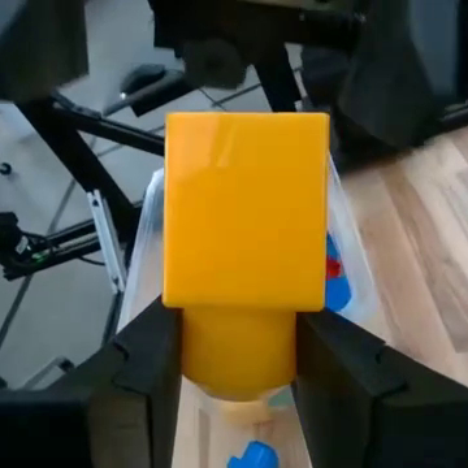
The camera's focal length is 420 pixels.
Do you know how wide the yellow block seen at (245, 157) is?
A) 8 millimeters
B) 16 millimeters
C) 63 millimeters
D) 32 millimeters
D
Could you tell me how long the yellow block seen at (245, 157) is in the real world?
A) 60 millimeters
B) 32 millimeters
A
